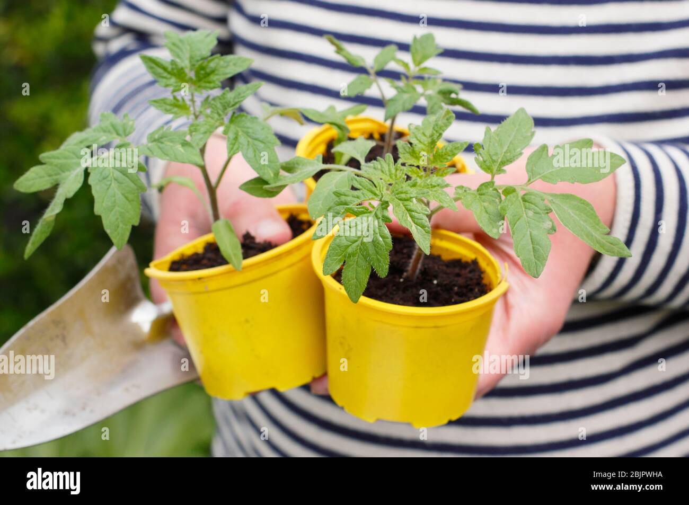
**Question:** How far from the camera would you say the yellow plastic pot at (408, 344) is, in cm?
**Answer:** 44.8 cm.

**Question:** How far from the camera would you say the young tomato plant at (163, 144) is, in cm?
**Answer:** 43.3 cm.

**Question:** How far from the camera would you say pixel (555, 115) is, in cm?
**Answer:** 56.6 cm.

